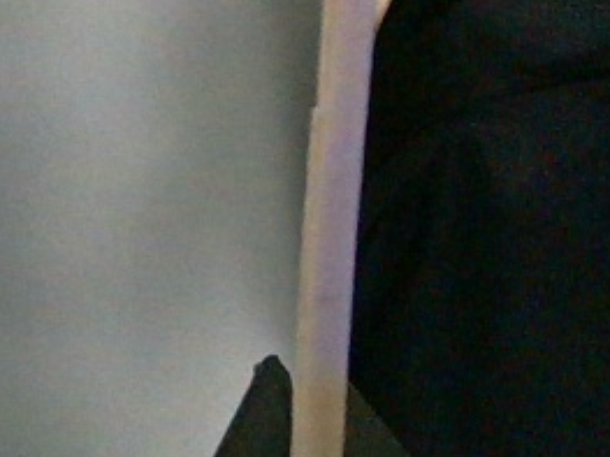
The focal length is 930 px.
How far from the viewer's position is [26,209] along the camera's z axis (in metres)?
0.239

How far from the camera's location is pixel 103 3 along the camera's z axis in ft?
0.781

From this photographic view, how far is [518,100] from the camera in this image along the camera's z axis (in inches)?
8.83

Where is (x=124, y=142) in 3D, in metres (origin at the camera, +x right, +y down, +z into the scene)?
(-0.047, -0.022, 0.238)

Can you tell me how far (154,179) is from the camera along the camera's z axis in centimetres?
23.8

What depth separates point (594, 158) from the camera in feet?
0.744

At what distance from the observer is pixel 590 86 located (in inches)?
9.00

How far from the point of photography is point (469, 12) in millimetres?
224

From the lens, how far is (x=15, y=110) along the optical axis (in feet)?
0.785

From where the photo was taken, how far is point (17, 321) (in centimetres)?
23.7
